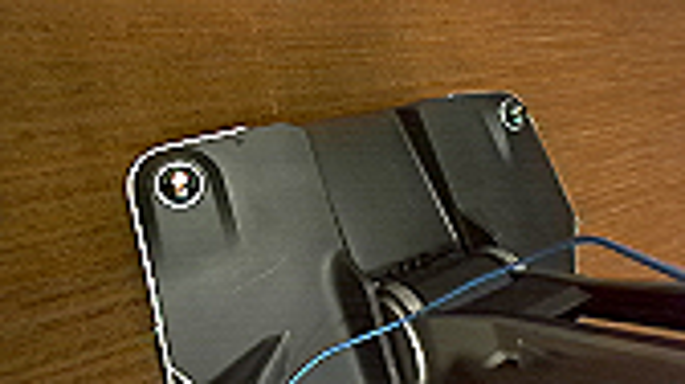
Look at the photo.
Which one is farther, camera-wise: pixel (315, 22) or pixel (495, 328)? Pixel (315, 22) is the farther one.
Which object, pixel (344, 357) or pixel (262, 55), has more distance to the camera? It would be pixel (262, 55).
between pixel (360, 194) and pixel (218, 189) which is further from camera I think pixel (360, 194).
What distance separates pixel (442, 181) from the camera, in m? I'd say 0.564 meters.
From pixel (218, 189), how far is pixel (315, 22), in m? Roughly 0.482 meters.
